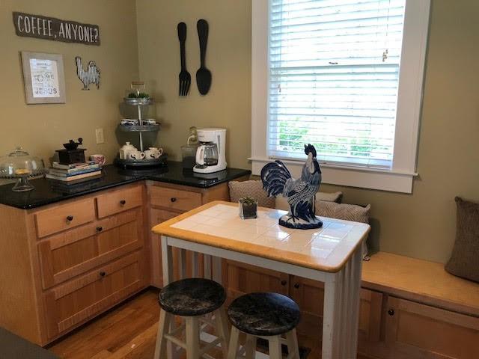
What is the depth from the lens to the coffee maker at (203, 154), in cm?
280.1
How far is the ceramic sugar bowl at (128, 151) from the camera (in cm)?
295.1
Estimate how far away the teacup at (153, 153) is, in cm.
299.9
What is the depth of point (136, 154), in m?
2.929
